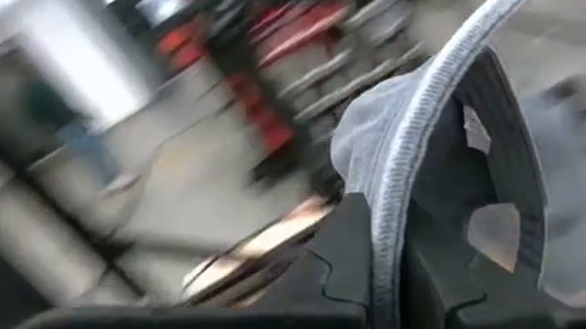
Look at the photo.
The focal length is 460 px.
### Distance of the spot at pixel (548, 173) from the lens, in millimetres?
439 millimetres

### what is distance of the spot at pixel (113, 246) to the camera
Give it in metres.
0.764 metres

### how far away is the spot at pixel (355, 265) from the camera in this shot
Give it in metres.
0.070 metres

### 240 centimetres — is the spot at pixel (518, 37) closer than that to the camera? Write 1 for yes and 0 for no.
0

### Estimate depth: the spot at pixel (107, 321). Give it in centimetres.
3.6 centimetres

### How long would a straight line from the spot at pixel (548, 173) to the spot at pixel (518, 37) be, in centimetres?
297.6 centimetres

